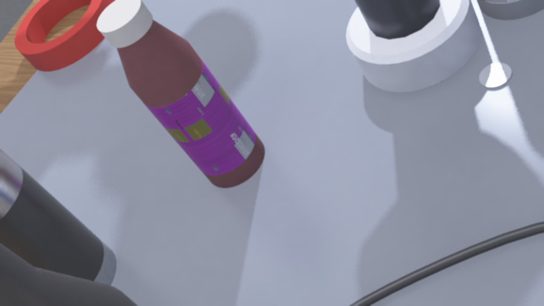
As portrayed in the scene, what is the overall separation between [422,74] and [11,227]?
0.880ft

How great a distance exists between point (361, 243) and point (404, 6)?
14.6 centimetres

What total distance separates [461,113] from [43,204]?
0.263m

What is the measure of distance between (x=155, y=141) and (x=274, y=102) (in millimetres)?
101

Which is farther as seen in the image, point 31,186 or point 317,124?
point 317,124

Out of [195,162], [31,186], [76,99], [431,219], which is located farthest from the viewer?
[76,99]

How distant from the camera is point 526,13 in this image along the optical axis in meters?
0.520

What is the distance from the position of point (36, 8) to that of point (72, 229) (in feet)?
1.167

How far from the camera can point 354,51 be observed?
527 millimetres

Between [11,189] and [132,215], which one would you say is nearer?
[11,189]

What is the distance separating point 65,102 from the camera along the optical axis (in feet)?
2.338

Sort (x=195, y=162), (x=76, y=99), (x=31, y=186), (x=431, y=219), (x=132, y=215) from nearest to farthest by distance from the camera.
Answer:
(x=431, y=219) < (x=31, y=186) < (x=195, y=162) < (x=132, y=215) < (x=76, y=99)

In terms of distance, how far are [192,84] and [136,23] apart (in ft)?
0.171

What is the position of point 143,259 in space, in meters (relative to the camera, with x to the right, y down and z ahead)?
(-0.086, 0.072, 0.544)

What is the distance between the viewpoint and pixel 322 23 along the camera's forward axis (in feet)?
2.017

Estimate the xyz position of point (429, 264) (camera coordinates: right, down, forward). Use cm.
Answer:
(8.5, 6.0, 43.4)

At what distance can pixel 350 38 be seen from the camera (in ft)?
1.750

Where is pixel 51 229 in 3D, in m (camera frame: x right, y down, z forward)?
(-0.136, 0.047, 0.500)

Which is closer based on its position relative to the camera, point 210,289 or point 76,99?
point 210,289

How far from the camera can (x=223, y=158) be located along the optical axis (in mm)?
527

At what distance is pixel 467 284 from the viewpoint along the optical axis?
0.422 m

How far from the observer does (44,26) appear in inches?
31.57

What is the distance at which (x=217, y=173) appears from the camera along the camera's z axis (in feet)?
1.764
